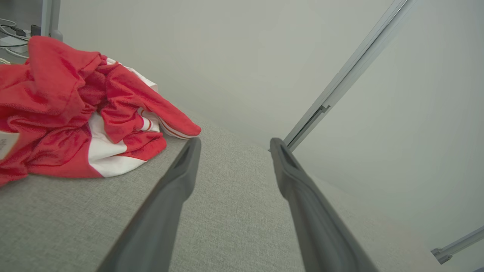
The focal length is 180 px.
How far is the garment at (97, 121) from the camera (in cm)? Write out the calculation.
Physical span ≈ 13.6 cm
Edges: (91, 52), (102, 176)
Apparent span = √((102 − 91)² + (176 − 52)²) = 124 px
Depth = focal length × physical span ÷ apparent span = 180 × 13.6 ÷ 124 = 19.7 cm
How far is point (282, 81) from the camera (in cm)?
64.2
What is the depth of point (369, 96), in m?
0.633
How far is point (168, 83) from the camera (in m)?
0.687
